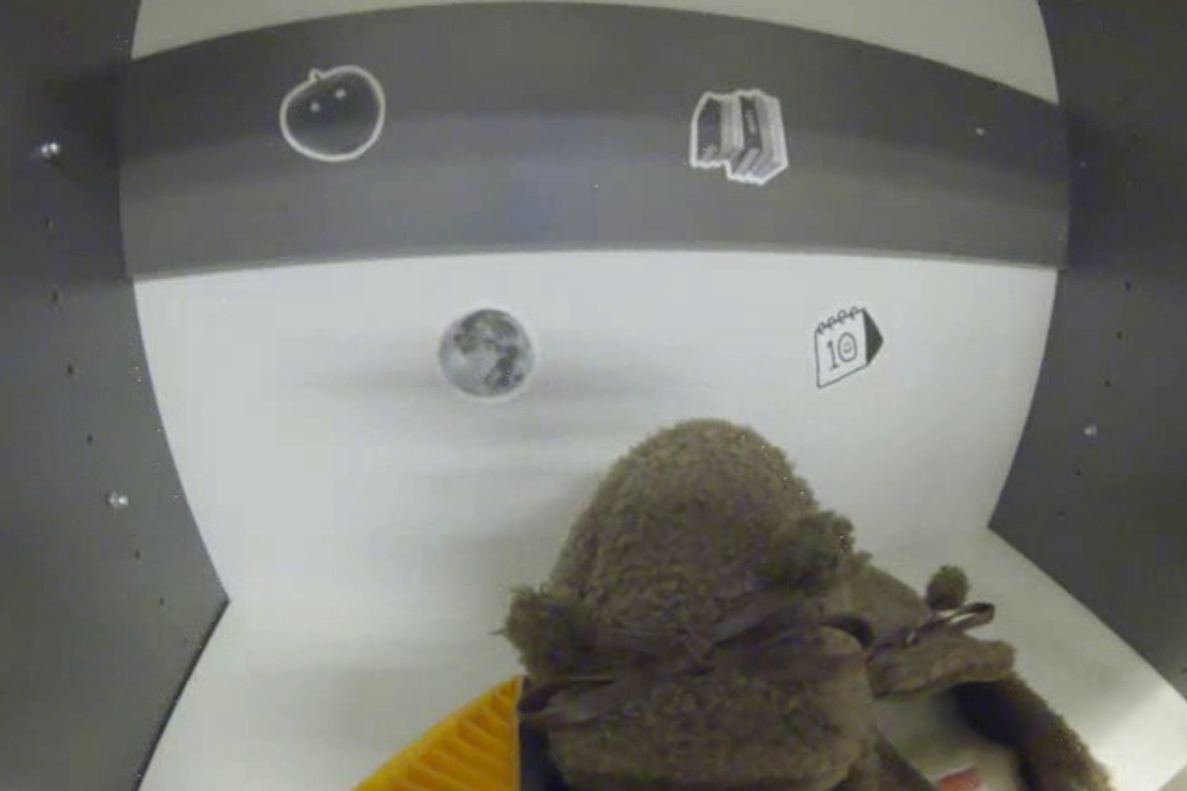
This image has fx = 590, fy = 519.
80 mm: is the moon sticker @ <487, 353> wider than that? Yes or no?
No
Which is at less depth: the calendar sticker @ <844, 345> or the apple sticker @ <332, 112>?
The apple sticker
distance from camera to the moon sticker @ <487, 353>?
About 236 mm
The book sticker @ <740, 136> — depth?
About 215 mm
